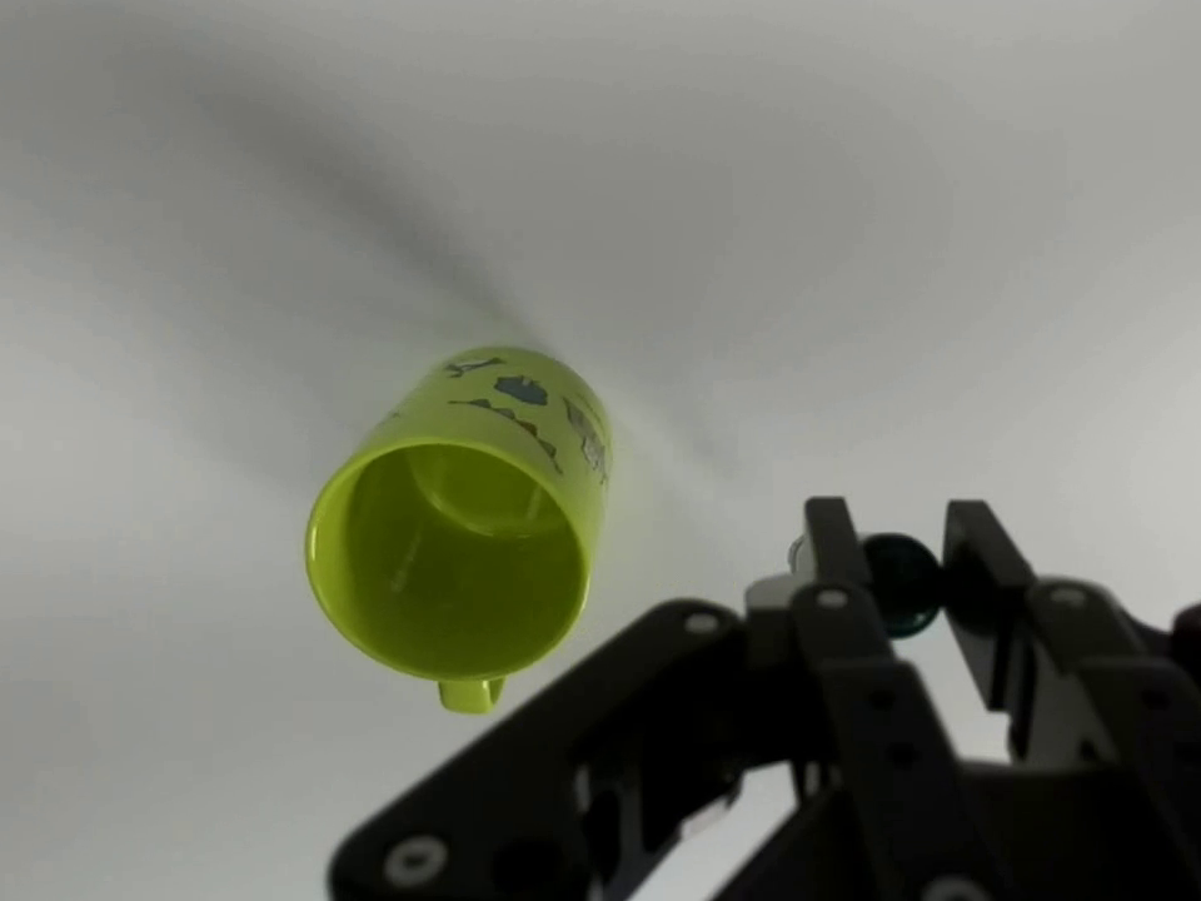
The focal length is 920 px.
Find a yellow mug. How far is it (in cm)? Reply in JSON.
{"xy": [452, 533], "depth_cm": 35.8}
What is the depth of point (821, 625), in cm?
12.2
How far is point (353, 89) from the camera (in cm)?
31.1
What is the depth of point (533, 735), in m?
0.099
